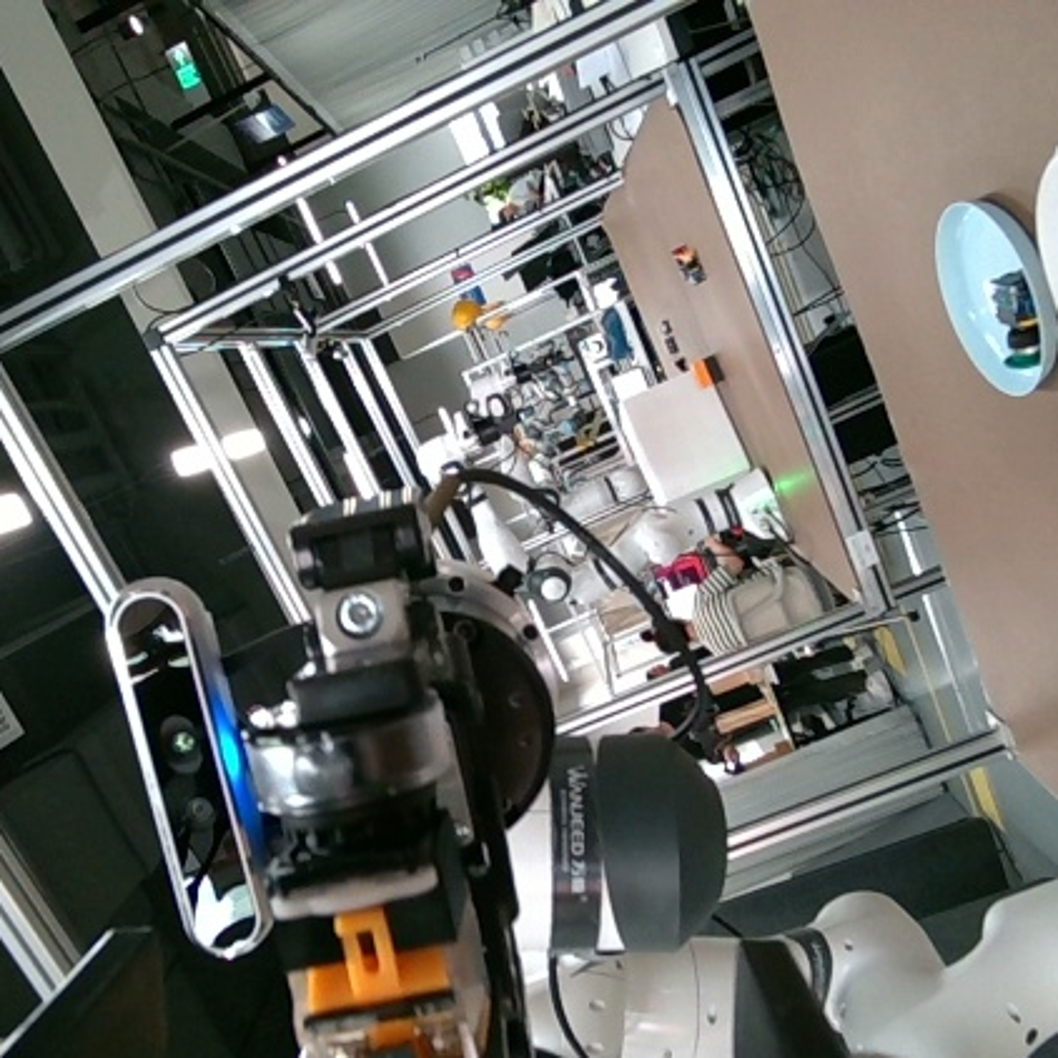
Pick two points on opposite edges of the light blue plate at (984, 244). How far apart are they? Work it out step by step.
Actual size ≈ 17.2 cm
Edges: (966, 205), (1029, 393)
Size in the image = √((1029 − 966)² + (393 − 205)²) = 198 px
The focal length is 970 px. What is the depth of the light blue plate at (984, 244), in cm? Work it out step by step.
Distance = focal length × actual size / size in the image = 970 × 17.2 / 198 = 84.3 cm
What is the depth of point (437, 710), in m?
0.173
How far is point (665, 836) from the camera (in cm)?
42.6
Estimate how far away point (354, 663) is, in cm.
18.0
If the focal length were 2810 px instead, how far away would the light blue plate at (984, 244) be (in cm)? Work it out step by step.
Distance = focal length × actual size / size in the image = 2810 × 17.2 / 198 = 244.1 cm
